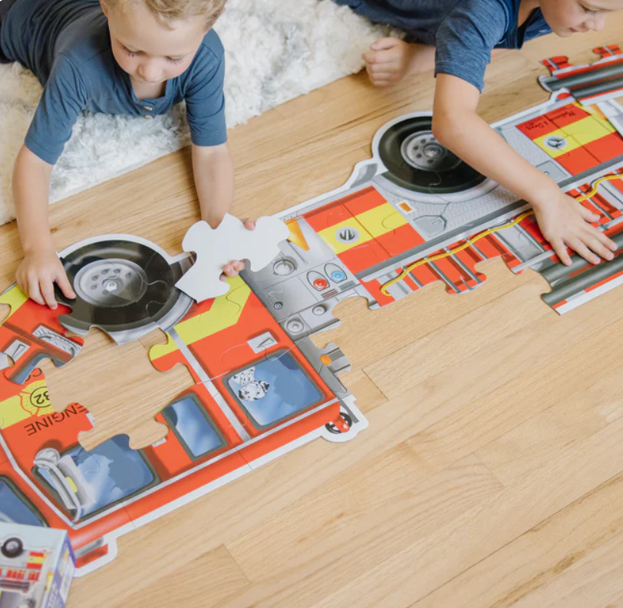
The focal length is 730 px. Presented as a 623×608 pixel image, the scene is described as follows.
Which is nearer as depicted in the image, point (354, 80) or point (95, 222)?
point (95, 222)

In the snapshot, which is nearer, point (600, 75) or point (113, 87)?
point (113, 87)

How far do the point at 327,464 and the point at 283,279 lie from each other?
0.29 meters

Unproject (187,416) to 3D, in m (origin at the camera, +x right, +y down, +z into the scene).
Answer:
(-0.16, 0.15, 0.96)

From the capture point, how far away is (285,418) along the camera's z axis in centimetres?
97

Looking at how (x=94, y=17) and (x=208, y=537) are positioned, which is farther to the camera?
(x=94, y=17)

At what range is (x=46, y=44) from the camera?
120cm

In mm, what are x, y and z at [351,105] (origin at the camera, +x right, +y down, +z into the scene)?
(73, -368, 1352)

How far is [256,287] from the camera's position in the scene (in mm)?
1082

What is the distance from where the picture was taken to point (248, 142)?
1.28 m

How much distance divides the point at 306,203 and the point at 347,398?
0.36 metres

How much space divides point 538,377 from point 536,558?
261mm

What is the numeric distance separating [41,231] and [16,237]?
9cm

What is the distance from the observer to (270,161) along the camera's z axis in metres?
1.26

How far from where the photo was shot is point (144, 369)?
100 cm

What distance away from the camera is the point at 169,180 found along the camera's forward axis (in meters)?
1.22

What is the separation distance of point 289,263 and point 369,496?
0.38 meters

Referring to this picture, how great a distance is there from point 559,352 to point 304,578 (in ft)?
1.63

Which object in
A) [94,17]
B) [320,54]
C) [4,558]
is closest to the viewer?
[4,558]

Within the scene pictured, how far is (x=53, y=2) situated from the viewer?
1.23 meters

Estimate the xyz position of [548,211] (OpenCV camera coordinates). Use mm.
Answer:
(381, -149, 1171)

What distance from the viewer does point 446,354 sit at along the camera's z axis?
1.06 meters

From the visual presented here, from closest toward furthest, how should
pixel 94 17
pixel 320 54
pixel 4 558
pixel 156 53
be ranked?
pixel 4 558
pixel 156 53
pixel 94 17
pixel 320 54
